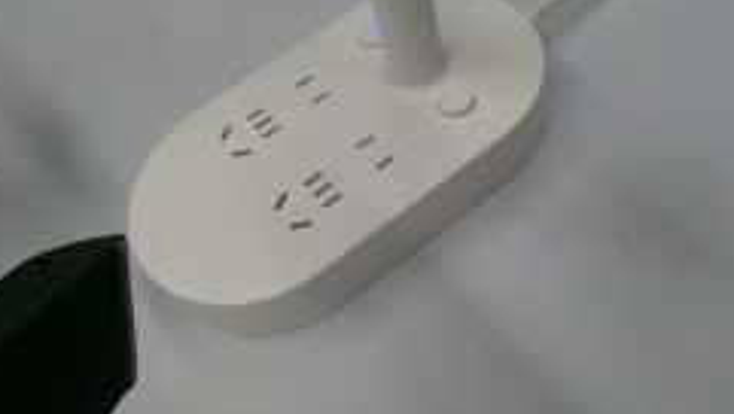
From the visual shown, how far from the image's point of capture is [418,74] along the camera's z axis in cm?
25.5

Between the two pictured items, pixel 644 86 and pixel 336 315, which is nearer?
pixel 336 315

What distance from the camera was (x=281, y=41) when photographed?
1.102 feet

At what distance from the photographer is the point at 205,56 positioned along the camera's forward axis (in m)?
0.341

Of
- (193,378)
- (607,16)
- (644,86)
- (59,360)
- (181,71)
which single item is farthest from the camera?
(181,71)

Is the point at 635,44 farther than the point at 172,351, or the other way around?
the point at 635,44

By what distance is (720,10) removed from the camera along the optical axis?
0.289m

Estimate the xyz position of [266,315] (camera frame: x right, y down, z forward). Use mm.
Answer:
(-35, 38, 233)

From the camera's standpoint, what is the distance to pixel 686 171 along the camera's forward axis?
0.249 metres

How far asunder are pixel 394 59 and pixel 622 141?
0.098 meters

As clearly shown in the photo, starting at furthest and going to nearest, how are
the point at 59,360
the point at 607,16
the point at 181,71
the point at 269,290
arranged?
the point at 181,71 → the point at 607,16 → the point at 269,290 → the point at 59,360

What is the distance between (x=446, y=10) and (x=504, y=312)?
0.426ft

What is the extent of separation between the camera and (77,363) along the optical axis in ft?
0.257

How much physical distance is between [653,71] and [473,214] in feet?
0.335

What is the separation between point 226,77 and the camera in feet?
1.081

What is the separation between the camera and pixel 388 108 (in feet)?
0.845

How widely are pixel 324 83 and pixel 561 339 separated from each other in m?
0.135

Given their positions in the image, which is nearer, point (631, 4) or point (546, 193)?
point (546, 193)

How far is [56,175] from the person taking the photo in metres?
0.318

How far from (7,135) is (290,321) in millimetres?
201

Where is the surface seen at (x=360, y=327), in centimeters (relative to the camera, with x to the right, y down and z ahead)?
(-0.2, 4.4, 24.4)

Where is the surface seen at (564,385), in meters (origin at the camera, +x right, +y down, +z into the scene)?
(0.066, 0.059, 0.217)

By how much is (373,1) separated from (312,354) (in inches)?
5.05
